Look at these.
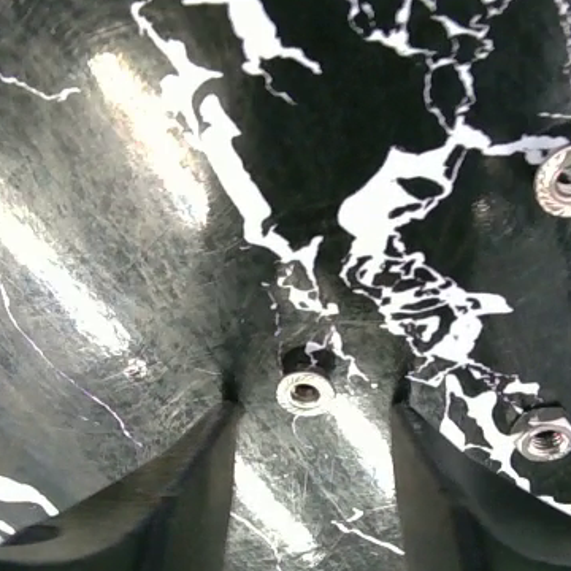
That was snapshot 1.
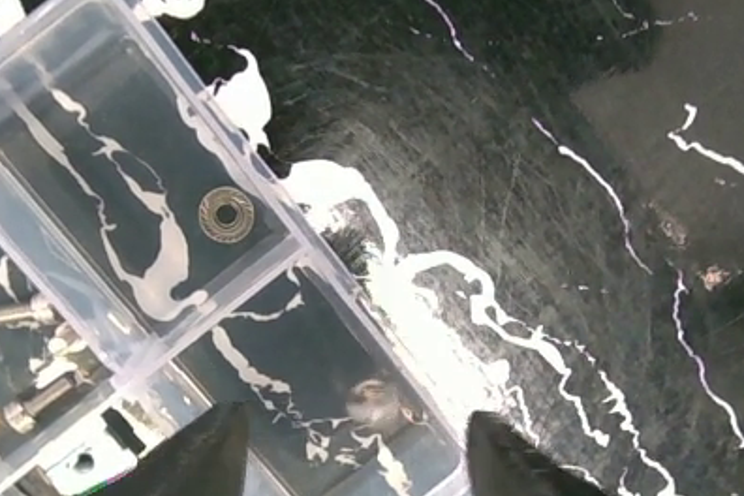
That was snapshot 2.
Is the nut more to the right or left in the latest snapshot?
Left.
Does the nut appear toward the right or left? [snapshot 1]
Right.
